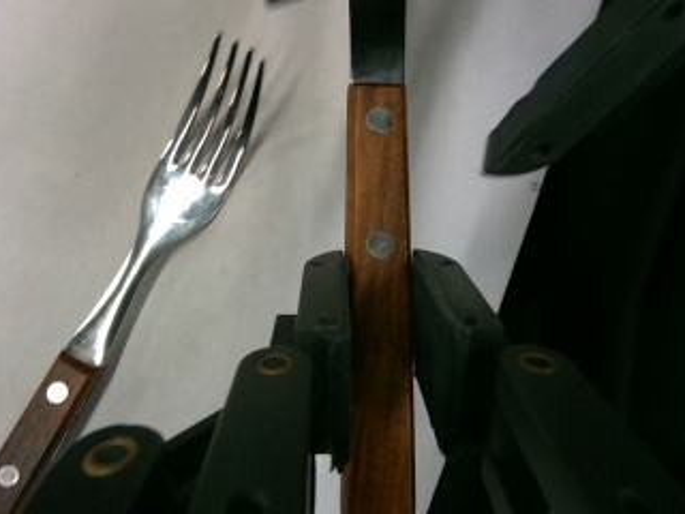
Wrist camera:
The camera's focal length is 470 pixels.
Comparing the point at column 317, row 335 and the point at column 144, row 129, the more distant object is the point at column 144, row 129.
distance from the point at column 28, row 106 to the point at column 50, row 138 is roughly 1.3 centimeters
Of the point at column 311, row 217 and the point at column 606, row 326, the one farther from the camera is the point at column 606, row 326.
Measured from the camera, the point at column 335, row 326 is 7.0 centimeters away.
